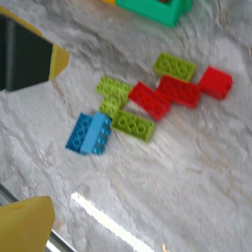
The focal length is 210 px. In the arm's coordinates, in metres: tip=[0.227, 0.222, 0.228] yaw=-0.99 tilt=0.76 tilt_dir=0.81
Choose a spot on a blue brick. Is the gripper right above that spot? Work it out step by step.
Blue brick: pixel (89, 134)
Where the gripper would land: (185, 192)
Offset right in the picture ≈ -0.137 m
Offset up in the picture ≈ 0.088 m
Picture right, in the arm's axes = (cos(yaw), sin(yaw)) = (cos(-0.99), sin(-0.99)) = (0.549, -0.836)
Picture up, in the arm's axes = (-sin(yaw), cos(yaw)) = (0.836, 0.549)
Move = offset right × picture right + offset up × picture up = -0.137 × (0.549, -0.836) + 0.088 × (0.836, 0.549) = (-0.002, 0.163) m
Target = tip + move = (0.227, 0.222) + (-0.002, 0.163) = (0.225, 0.385) m
Distance to move = √((-0.002)² + 0.163²) = 0.163 m
Lined up (within 0.02 m)? 0.163 ≥ 0.02, so no
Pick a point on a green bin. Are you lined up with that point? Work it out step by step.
Green bin: pixel (154, 8)
Where the gripper would land: (185, 192)
Offset right in the picture ≈ -0.028 m
Offset up in the picture ≈ 0.290 m
Picture right, in the arm's axes = (cos(yaw), sin(yaw)) = (cos(-0.99), sin(-0.99)) = (0.549, -0.836)
Picture up, in the arm's axes = (-sin(yaw), cos(yaw)) = (0.836, 0.549)
Move = offset right × picture right + offset up × picture up = -0.028 × (0.549, -0.836) + 0.290 × (0.836, 0.549) = (0.227, 0.183) m
Target = tip + move = (0.227, 0.222) + (0.227, 0.183) = (0.454, 0.405) m
Distance to move = √(0.227² + 0.183²) = 0.292 m
Lined up (within 0.02 m)? 0.292 ≥ 0.02, so no
